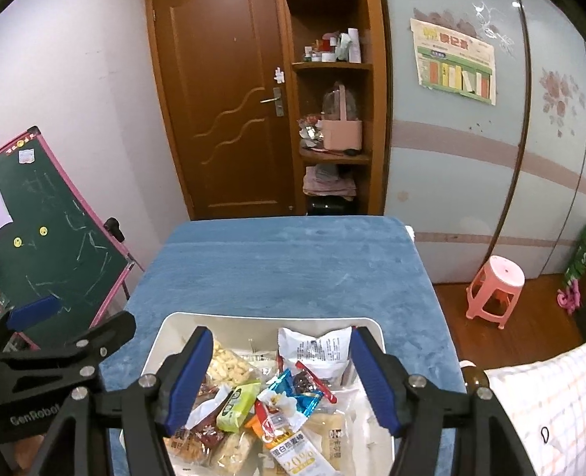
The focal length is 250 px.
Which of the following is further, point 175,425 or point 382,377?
point 382,377

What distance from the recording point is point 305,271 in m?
0.52

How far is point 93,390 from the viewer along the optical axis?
6.0cm

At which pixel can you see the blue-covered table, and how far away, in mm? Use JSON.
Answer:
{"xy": [289, 261], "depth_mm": 553}

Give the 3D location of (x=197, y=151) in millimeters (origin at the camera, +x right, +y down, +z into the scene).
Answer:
(-661, -625, 1611)

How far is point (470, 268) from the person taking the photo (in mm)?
1240

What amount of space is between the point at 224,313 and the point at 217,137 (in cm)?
143.5

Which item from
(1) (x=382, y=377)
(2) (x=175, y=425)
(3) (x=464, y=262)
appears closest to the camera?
(2) (x=175, y=425)

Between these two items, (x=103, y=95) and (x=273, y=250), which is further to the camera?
(x=103, y=95)

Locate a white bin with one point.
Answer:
(273, 317)

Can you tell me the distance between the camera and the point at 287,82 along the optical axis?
1.31 m

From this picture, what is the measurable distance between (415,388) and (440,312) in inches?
16.69

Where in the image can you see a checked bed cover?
(548, 392)

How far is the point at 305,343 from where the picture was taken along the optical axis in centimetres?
30.5

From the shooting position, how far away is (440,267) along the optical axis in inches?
49.39

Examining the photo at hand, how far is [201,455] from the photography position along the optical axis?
0.20 m

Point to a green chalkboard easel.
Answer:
(54, 236)

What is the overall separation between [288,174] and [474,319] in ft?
4.89

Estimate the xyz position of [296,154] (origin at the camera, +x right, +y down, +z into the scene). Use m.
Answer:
(0.026, -0.544, 1.585)

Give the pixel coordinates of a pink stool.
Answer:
[495, 289]

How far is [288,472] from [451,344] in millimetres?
335

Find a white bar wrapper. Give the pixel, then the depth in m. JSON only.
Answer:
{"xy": [301, 458], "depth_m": 0.191}

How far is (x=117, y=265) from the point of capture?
742mm
